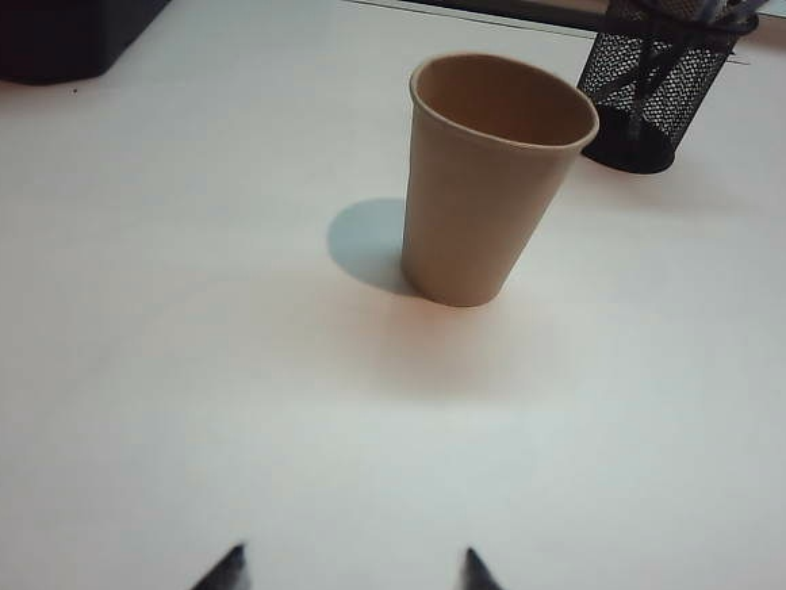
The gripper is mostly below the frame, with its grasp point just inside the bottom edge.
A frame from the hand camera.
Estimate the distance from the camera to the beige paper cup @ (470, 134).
8.7 in
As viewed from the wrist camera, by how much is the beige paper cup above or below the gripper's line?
Up 1.3 in
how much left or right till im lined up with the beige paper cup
Right 1.1 in
